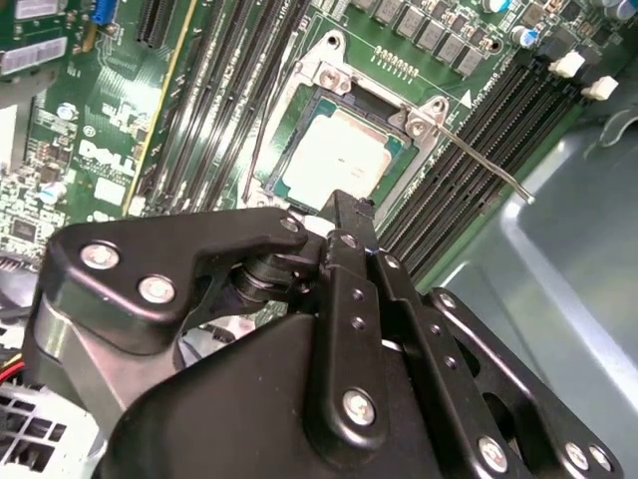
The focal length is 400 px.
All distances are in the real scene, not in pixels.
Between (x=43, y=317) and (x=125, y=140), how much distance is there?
0.14m

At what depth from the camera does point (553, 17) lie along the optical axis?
0.531 ft

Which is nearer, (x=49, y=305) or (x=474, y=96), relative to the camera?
(x=49, y=305)

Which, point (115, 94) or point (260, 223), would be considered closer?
point (260, 223)

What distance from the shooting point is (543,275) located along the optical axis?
17.3 cm

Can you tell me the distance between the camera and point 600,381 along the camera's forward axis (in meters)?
0.13

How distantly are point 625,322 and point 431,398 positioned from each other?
10.4cm

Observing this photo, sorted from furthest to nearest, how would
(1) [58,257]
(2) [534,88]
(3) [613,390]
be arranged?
(2) [534,88] > (3) [613,390] > (1) [58,257]

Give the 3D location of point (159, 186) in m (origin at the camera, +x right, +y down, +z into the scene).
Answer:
(-0.078, -0.025, 0.195)

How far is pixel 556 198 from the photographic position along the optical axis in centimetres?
18.8

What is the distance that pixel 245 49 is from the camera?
6.50 inches

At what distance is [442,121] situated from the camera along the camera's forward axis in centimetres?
18.4

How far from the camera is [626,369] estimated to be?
130 mm

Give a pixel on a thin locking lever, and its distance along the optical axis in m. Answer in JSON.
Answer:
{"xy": [488, 165], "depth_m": 0.182}

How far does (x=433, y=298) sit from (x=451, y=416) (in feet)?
0.17

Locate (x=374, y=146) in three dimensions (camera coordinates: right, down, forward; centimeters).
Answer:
(2.6, -4.2, 18.4)

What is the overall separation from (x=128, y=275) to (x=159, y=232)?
0.02 m

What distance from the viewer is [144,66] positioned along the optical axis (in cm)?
16.9
